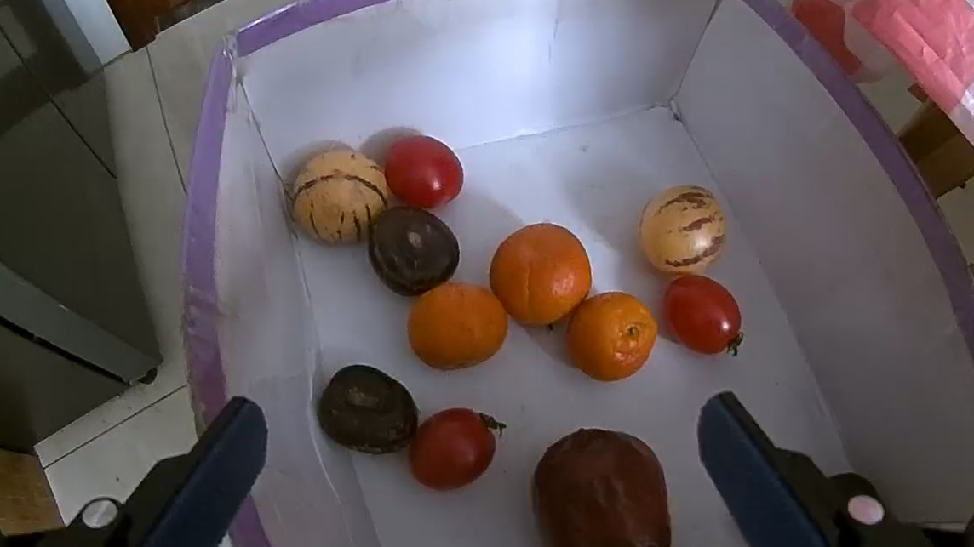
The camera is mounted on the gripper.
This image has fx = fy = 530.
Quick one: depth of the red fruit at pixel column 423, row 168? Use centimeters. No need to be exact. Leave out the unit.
25

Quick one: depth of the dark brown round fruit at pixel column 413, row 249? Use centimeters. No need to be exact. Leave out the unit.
23

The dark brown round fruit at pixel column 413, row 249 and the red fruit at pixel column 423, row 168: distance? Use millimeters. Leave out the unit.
43

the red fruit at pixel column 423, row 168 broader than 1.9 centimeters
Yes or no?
Yes

